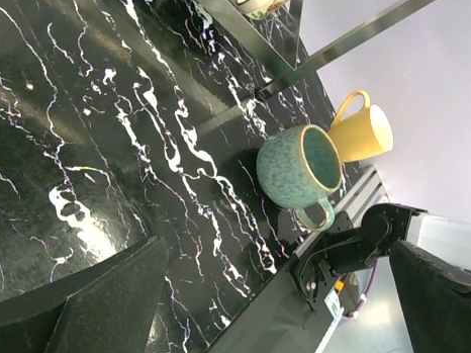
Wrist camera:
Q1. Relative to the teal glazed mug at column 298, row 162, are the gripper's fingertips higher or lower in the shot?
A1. Lower.

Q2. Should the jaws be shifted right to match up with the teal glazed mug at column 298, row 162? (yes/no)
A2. Yes.

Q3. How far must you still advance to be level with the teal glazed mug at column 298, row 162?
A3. 26.1cm.

